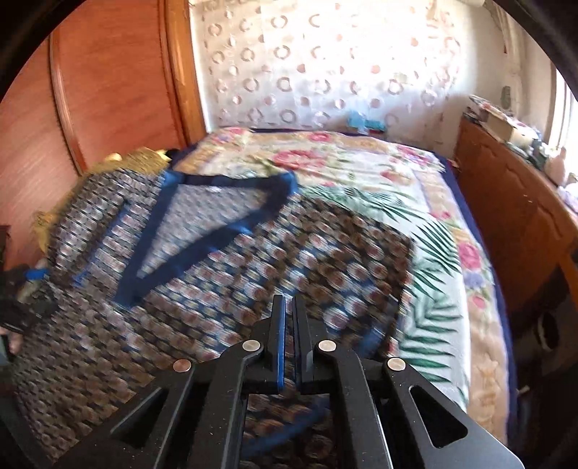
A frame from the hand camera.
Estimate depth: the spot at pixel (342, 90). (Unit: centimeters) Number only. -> 153.9
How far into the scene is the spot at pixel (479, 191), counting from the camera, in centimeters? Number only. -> 114.4
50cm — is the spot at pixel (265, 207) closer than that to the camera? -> yes
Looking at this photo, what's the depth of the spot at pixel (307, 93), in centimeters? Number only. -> 163.3
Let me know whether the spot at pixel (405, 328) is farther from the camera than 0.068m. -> yes
